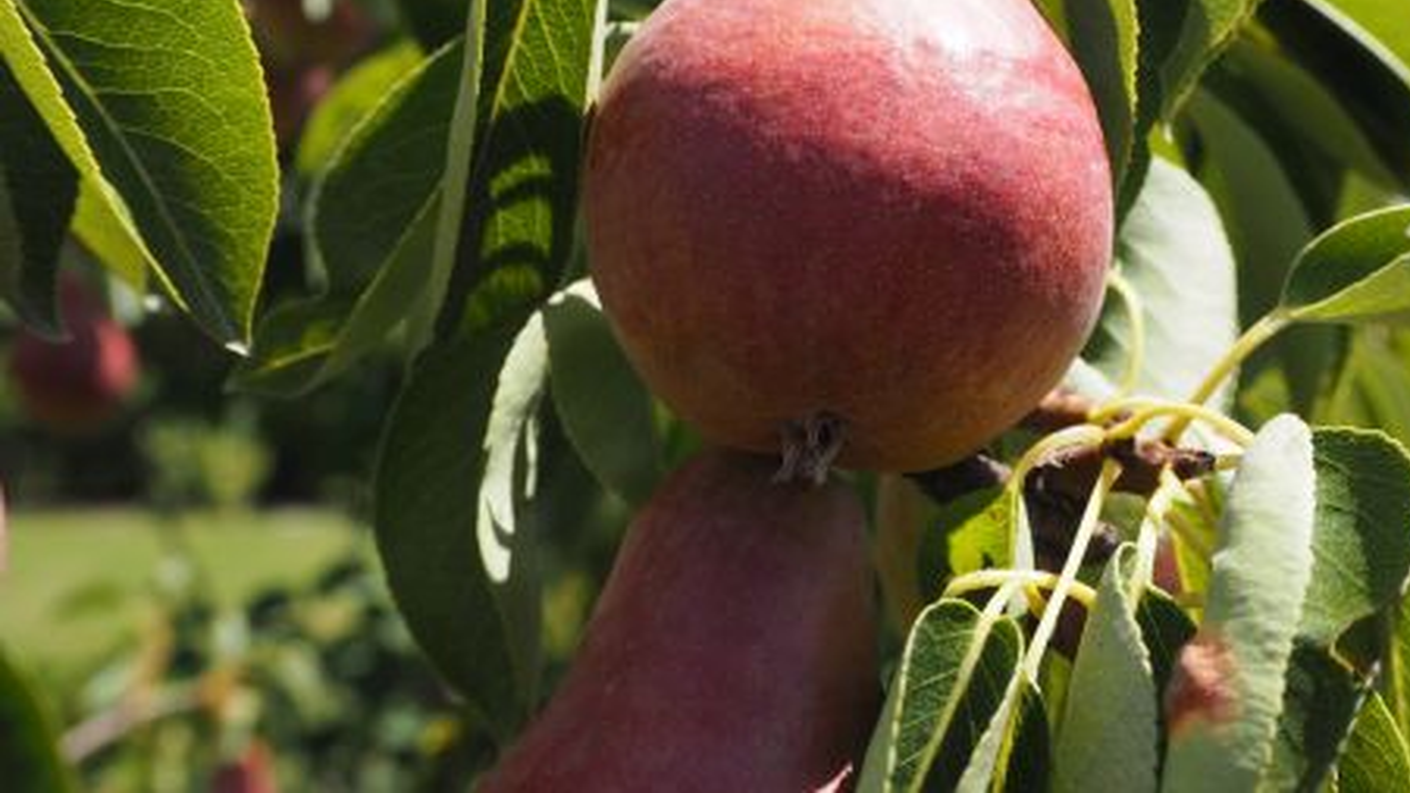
How far off is the green leaf seen at [534, 39] from whoever took this picture, in mm?

449 mm

will need to grip the thin stem seen at [1070, 568], how wide is it
(in mm)

2 mm

What is the true length of the thin stem seen at [1070, 568], not its size in pixels, in mm?

28 mm

Depth to the thin stem seen at [1070, 568], please. (in mm)

416 mm

